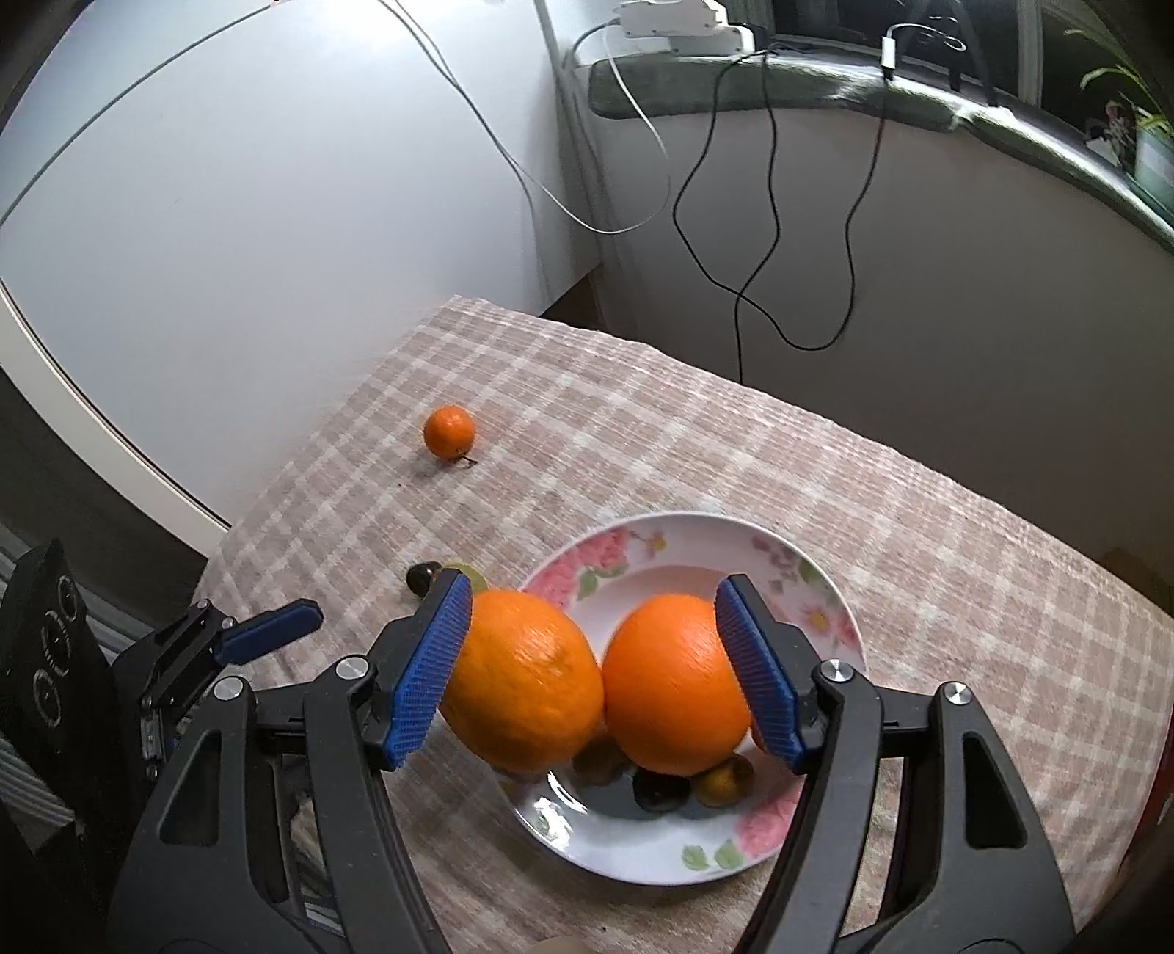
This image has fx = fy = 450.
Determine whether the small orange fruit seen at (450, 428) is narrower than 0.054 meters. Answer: yep
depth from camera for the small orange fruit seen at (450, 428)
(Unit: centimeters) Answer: roughly 29.9 centimeters
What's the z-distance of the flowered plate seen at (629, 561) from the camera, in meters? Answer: roughly 0.224 meters
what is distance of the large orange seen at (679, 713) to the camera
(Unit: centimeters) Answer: roughly 14.1 centimeters
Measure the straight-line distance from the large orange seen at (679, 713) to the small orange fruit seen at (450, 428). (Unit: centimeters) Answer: roughly 23.2 centimeters
